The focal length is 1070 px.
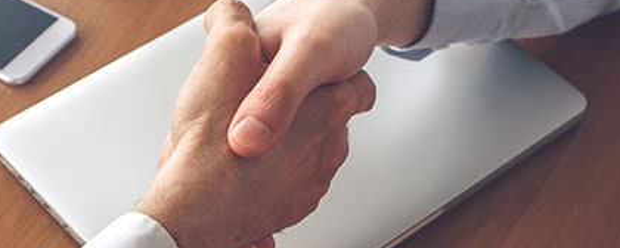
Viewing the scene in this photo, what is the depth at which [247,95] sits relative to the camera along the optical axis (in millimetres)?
926

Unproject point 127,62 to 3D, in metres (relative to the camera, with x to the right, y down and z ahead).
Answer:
(-0.17, -0.06, 1.02)

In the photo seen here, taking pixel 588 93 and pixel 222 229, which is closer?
pixel 222 229

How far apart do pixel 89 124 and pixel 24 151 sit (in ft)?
0.20

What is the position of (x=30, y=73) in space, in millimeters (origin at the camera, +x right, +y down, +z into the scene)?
(-271, -49, 1033)

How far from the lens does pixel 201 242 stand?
0.86 metres

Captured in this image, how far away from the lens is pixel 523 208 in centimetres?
98

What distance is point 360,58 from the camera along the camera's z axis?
951 millimetres

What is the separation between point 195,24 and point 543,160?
0.36 meters

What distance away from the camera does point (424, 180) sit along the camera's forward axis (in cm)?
96

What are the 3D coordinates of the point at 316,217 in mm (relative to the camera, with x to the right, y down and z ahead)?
(6, 82, 934)

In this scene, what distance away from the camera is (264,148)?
886 millimetres

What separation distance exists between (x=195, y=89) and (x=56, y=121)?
0.47ft

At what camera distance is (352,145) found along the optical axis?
3.22ft

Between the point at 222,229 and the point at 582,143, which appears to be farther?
the point at 582,143

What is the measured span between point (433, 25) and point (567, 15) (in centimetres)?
16

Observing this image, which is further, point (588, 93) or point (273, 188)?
point (588, 93)

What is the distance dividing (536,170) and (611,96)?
127mm

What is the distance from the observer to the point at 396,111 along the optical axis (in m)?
1.01

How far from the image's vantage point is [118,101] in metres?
0.99

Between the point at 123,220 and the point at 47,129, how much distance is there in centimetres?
17
